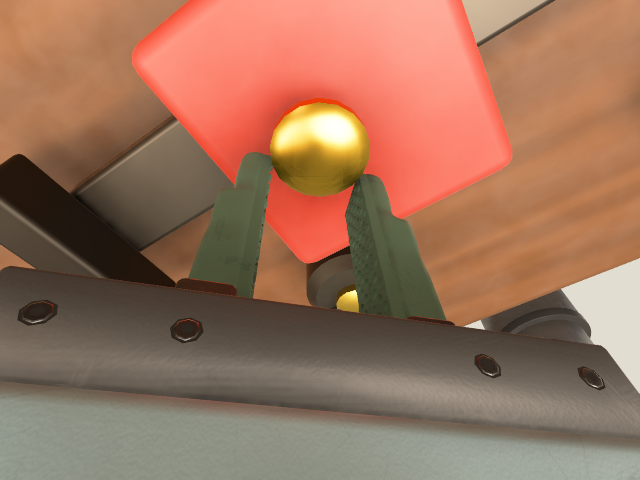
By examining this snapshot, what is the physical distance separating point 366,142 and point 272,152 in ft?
0.109

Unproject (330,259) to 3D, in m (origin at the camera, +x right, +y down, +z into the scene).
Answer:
(0.007, 0.013, 0.262)

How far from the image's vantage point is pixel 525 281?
357 mm

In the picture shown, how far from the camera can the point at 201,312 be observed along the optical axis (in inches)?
2.43

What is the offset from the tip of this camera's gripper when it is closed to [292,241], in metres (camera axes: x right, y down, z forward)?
(-0.011, 0.022, 0.048)

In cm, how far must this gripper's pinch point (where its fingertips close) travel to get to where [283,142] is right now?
2.5

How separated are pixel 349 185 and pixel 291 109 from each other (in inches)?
1.37

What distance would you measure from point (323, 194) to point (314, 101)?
34 mm

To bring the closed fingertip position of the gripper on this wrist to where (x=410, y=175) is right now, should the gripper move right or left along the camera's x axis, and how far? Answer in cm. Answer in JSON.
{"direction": "right", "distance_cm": 4.6}

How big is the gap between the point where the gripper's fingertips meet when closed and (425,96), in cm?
6.0

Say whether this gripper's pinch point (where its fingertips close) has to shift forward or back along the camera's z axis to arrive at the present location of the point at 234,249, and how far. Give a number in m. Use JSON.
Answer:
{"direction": "back", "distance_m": 0.057}

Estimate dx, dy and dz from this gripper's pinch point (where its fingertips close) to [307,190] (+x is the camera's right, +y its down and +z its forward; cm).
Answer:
(-0.1, 0.3, -0.7)

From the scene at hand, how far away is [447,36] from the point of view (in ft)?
0.471

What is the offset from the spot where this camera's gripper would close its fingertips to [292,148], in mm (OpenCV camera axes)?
(-6, -11, -18)

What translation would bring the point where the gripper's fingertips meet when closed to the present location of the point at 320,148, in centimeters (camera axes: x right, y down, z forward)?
(0.4, -1.1, -1.8)

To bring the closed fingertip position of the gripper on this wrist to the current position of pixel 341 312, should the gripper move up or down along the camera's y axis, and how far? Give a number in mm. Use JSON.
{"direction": "down", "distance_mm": 34}

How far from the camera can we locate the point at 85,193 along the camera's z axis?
25.1cm

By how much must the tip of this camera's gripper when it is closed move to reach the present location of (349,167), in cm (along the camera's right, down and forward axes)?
(1.4, -0.5, -1.3)

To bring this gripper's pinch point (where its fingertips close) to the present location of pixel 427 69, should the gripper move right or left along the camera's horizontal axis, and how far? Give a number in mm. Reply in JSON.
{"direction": "right", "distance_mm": 46}

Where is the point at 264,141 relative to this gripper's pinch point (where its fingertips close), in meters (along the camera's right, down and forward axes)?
(-0.020, -0.021, 0.015)
